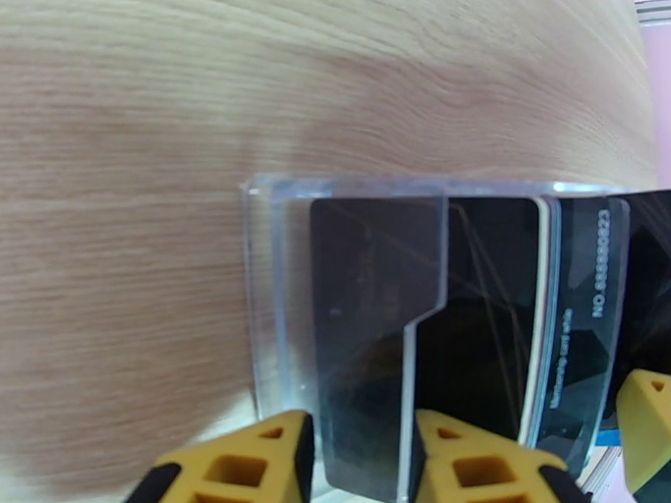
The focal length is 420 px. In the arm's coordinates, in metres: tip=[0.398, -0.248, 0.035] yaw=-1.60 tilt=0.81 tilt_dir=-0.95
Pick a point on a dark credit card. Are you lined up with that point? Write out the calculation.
Dark credit card: at (593, 249)
Going straight down, the gripper lands at: (362, 426)
Gap right in the image ≈ 0.044 m
Gap up in the image ≈ 0.042 m
Image right, in the arm's axes = (cos(yaw), sin(yaw)) = (cos(-1.60), sin(-1.60)) = (-0.029, -1.000)
Image up, in the arm's axes = (-sin(yaw), cos(yaw)) = (1.000, -0.029)
Move = gap right × image right + gap up × image up = 0.044 × (-0.029, -1.000) + 0.042 × (1.000, -0.029) = (0.041, -0.045) m
Goal = tip + move = (0.398, -0.248) + (0.041, -0.045) = (0.439, -0.293) m
Distance to move = √(0.041² + (-0.045)²) = 0.061 m
Lined up (within 0.02 m)? 0.061 ≥ 0.02, so no
